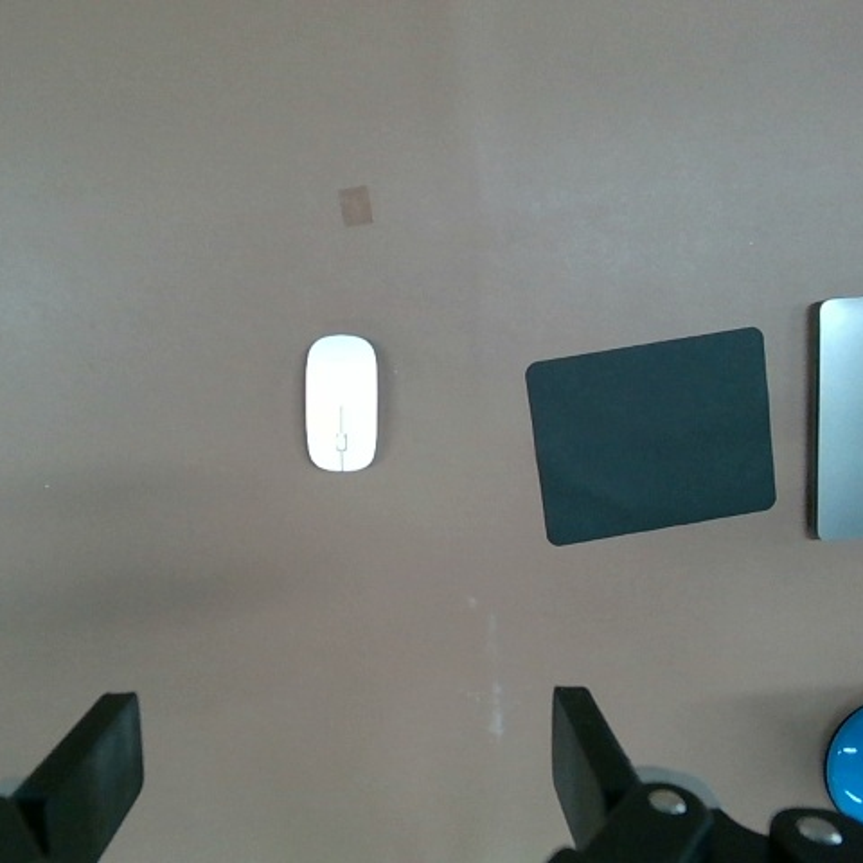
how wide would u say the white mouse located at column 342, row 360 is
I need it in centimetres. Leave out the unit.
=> 5.7
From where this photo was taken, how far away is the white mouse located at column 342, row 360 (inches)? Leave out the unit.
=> 22.1
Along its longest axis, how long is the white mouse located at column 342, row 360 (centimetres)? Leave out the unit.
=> 11.0
